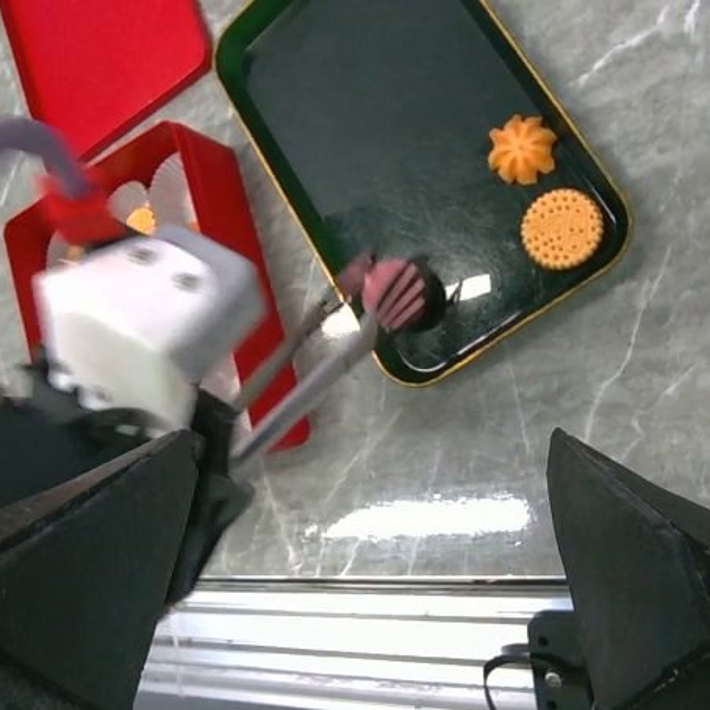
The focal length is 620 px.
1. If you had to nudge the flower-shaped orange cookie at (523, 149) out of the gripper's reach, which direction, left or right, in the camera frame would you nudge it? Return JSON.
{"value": "right"}
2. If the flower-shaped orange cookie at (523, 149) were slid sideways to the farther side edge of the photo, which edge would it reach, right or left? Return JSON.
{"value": "left"}
